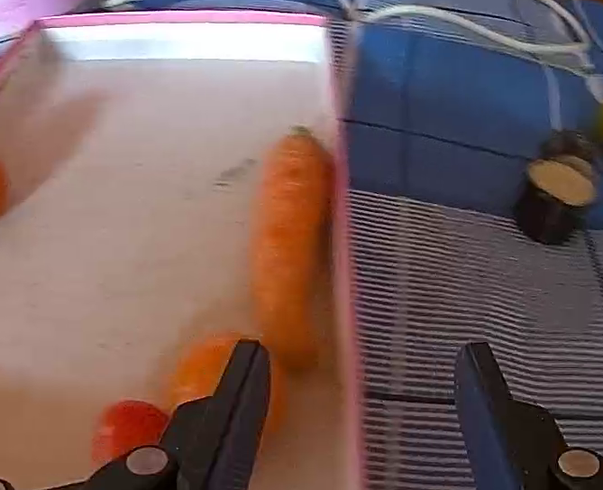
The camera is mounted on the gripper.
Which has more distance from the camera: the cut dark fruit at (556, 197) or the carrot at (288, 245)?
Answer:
The cut dark fruit.
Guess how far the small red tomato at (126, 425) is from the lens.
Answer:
142 mm.
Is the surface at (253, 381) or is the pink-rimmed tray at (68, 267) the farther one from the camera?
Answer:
The pink-rimmed tray at (68, 267).
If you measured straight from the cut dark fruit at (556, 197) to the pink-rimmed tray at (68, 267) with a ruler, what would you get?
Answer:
205 mm.
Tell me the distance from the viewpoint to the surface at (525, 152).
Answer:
278 mm.
